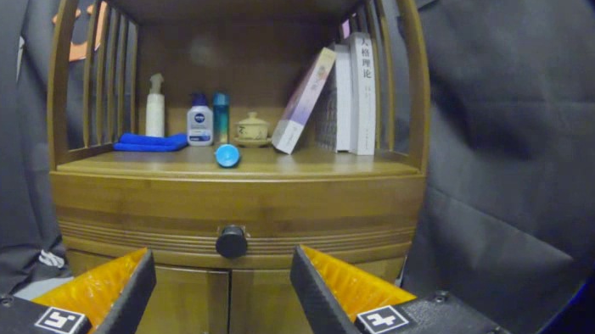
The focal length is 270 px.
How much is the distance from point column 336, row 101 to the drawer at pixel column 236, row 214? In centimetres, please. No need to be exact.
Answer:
~32 centimetres.
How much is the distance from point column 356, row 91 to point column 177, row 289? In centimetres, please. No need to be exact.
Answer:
~48 centimetres.
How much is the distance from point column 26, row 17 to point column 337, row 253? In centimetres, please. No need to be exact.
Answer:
~146 centimetres.
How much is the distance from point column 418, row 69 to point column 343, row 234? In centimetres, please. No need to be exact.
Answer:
~29 centimetres.
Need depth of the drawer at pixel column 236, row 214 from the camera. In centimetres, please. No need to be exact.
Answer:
~31 centimetres.
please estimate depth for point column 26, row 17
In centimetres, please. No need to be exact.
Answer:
~53 centimetres.
